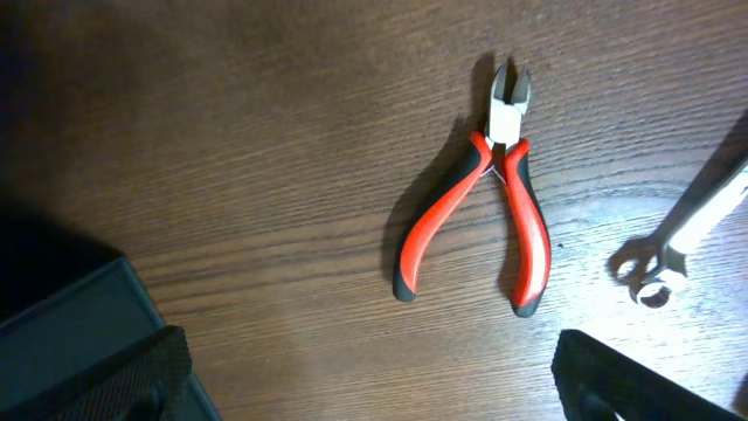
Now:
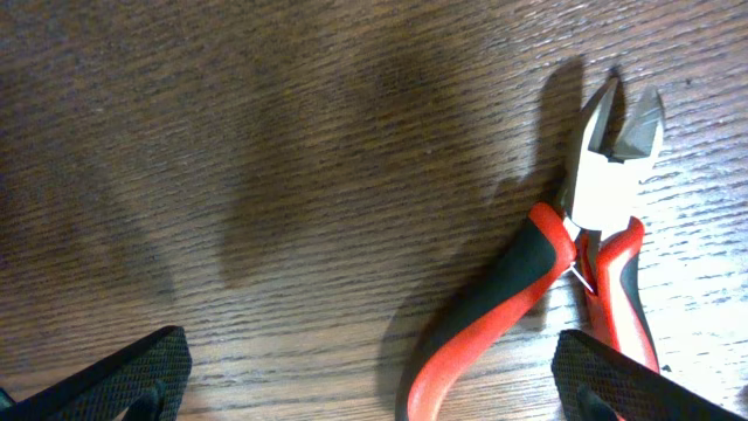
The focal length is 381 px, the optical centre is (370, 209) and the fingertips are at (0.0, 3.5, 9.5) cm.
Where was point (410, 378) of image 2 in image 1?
[402, 245]
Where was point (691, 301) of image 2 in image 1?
[568, 197]
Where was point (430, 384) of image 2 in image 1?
[413, 243]
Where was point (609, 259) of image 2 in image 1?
[510, 159]
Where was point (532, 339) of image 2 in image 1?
[477, 225]
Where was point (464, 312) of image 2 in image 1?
[432, 198]
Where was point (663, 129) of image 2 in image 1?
[535, 89]
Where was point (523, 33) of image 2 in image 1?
[461, 39]
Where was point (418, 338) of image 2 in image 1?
[407, 225]
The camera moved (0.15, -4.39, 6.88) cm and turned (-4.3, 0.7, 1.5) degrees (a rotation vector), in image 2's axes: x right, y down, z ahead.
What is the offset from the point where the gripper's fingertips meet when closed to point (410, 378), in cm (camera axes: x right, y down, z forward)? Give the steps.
Match in image 1: (402, 245)
Lens distortion: small
With the camera's turn undone = (402, 245) rotated by (4.3, -0.7, -1.5) degrees = (398, 215)
Shift in y = 215 - 378 = -163 px
Pixels from centre = 215 - 209 = 6 px
Depth = (focal length * move down - pixels from centre * move ahead) / shift = (381 * (-4.39) - 6 * 6.88) / (-163) = (-1672.59 - 41.28) / (-163) = -1713.87 / (-163) = 10.5 cm
Right of the camera = (x - centre x) * depth / focal length = (410 - 370) * 10.5 / 381 = 1.1 cm
Down from the camera = (y - centre y) * depth / focal length = (378 - 209) * 10.5 / 381 = 4.7 cm
From the fingertips = (right, down, depth) - fingertips = (1.1, 4.7, 10.5) - (0.0, 3.5, 9.5) = (1.1, 1.2, 1.0) cm
Between the fingers? maybe
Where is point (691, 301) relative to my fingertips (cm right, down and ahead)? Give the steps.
Match in image 1: (568, 197)
Lens distortion: small
With the camera's turn undone = (568, 197) rotated by (4.3, -0.7, -1.5) degrees = (562, 163)
Shift in y = 163 - 301 = -138 px
Pixels from centre = 163 - 209 = -46 px
Depth = (focal length * move down - pixels from centre * move ahead) / shift = (381 * (-4.39) - (-46) * 6.88) / (-138) = (-1672.59 - (-316.48)) / (-138) = -1356.11 / (-138) = 9.8 cm
Right of the camera ≈ 8.4 cm
Down from the camera ≈ 2.4 cm
From the fingertips = (right, down, depth) - fingertips = (8.4, 2.4, 9.8) - (0.0, 3.5, 9.5) = (8.4, -1.1, 0.3) cm
Between the fingers? no
